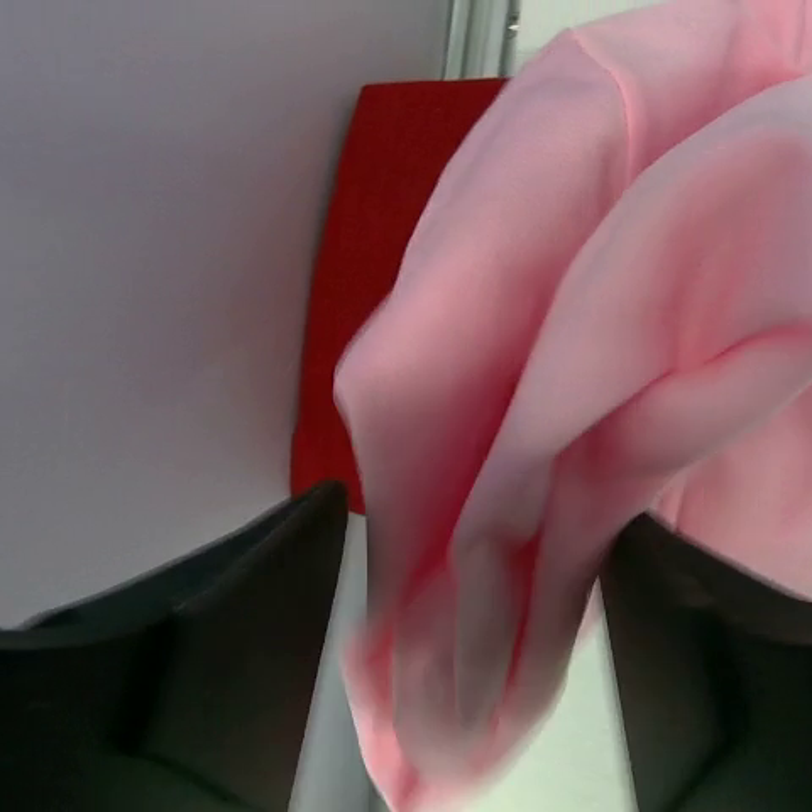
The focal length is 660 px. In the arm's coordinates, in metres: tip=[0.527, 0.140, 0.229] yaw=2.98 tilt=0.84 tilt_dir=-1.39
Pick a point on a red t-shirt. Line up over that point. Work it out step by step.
Red t-shirt: pixel (383, 254)
Spot straight below the gripper: (469, 491)
Offset right in the picture ≈ -0.093 m
Offset up in the picture ≈ 0.073 m
Picture right, in the arm's axes = (cos(yaw), sin(yaw)) = (cos(2.98), sin(2.98)) = (-0.987, 0.161)
Picture up, in the arm's axes = (-sin(yaw), cos(yaw)) = (-0.161, -0.987)
Move = offset right · picture right + offset up · picture up = -0.093 · (-0.987, 0.161) + 0.073 · (-0.161, -0.987) = (0.080, -0.087) m
Target = tip + move = (0.527, 0.140) + (0.080, -0.087) = (0.607, 0.053) m
Distance to move = √(0.080² + (-0.087)²) = 0.118 m
Lined up to begin with (within 0.02 m)? 0.118 ≥ 0.02, so no
